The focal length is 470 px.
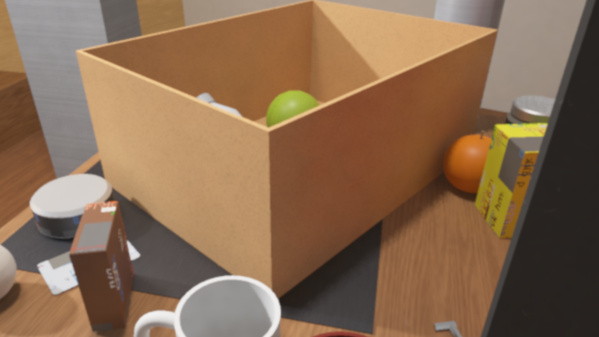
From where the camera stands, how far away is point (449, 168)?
570 mm

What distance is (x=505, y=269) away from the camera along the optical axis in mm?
249

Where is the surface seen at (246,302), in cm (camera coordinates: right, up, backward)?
(-3.7, -9.5, -32.8)

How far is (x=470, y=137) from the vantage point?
571 millimetres

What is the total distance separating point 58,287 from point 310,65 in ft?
1.77

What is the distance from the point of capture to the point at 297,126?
358 millimetres

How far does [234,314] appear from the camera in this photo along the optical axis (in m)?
0.34

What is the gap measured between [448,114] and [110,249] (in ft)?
1.34

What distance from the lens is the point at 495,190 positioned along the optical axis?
51.5 cm

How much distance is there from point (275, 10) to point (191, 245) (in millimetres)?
394

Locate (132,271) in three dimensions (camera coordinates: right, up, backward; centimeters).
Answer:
(-16.0, -9.8, -43.8)

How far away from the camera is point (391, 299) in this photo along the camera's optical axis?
0.43 m

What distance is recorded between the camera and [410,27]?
667 millimetres

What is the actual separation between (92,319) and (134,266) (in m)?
0.08

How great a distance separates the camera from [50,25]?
1.63 metres

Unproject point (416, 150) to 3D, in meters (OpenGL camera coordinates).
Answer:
(0.131, 0.021, -0.538)
